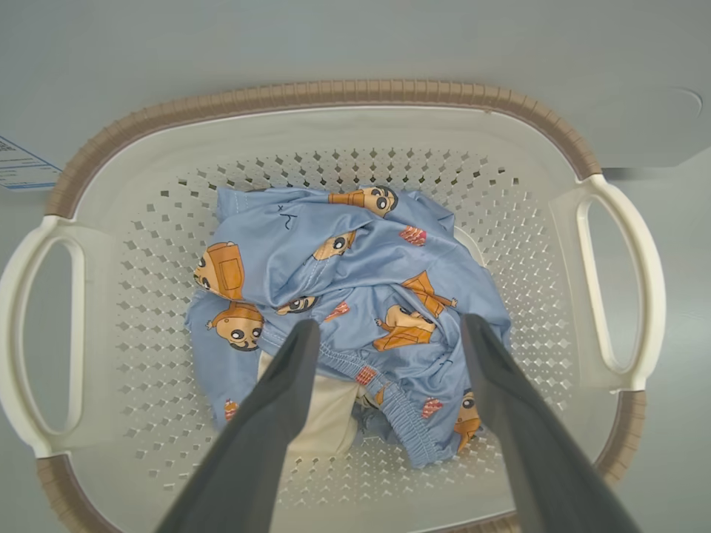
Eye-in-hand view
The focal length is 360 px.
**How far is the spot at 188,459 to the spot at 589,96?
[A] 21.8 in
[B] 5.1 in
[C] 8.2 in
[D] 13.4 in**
D

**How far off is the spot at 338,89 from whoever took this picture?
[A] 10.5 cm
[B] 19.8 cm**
B

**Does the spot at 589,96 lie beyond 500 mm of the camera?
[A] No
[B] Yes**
A

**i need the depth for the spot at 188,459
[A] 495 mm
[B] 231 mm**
B

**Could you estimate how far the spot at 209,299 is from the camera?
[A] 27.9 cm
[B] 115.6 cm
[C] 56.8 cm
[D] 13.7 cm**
A

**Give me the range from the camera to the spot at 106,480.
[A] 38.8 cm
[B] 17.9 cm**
B

